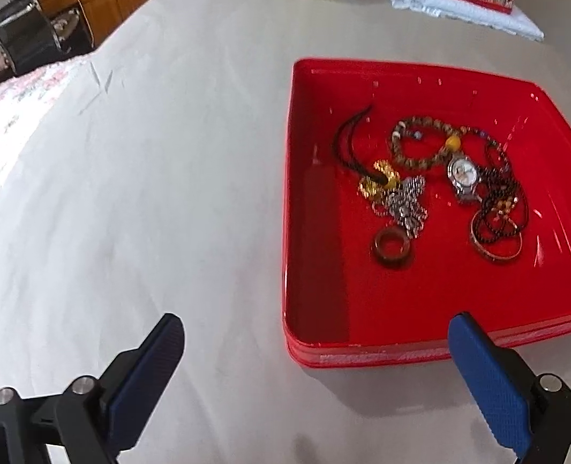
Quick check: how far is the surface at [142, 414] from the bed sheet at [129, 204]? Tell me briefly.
I get 22.0 centimeters.
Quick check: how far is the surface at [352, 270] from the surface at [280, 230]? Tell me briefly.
I get 6.0 centimeters.
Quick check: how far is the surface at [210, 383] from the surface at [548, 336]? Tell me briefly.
I get 23.1 centimeters.
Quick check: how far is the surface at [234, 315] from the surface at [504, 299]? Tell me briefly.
I get 19.3 centimeters.
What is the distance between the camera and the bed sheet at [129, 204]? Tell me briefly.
About 26.1 centimeters from the camera.
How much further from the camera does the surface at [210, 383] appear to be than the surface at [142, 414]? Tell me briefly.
It's 10.9 centimeters deeper.
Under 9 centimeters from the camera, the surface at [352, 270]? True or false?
false
